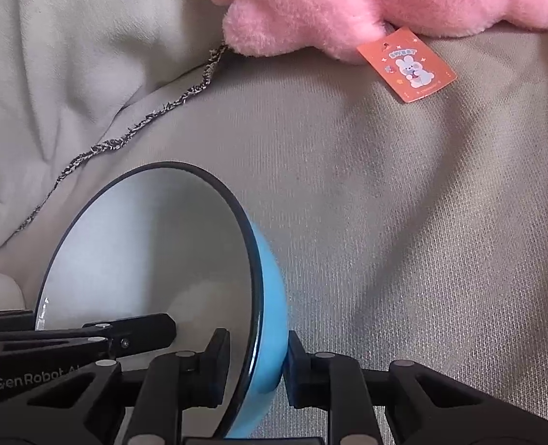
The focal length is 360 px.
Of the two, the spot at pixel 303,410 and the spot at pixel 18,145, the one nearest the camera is the spot at pixel 303,410.
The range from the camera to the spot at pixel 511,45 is 17.2 centimetres.
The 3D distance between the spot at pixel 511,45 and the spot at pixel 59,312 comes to 30.0 centimetres.
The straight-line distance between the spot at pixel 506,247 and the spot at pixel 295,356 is 10.7 centimetres.
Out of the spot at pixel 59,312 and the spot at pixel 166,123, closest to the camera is the spot at pixel 59,312.
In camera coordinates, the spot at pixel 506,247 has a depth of 13.6 centimetres.
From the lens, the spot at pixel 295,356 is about 10.3 centimetres away.
